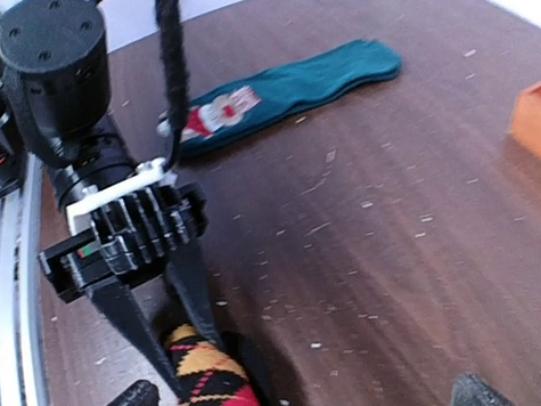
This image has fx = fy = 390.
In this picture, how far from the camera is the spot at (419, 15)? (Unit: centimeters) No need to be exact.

49 centimeters.

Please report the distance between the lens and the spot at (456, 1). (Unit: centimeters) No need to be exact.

Approximately 51 centimeters.

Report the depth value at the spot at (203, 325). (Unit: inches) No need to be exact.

That's 8 inches.

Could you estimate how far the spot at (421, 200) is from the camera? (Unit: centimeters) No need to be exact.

Roughly 29 centimeters from the viewpoint.

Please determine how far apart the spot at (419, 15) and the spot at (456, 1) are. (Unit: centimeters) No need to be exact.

That's roughly 10 centimeters.

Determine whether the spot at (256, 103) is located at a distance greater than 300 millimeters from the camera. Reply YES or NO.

YES

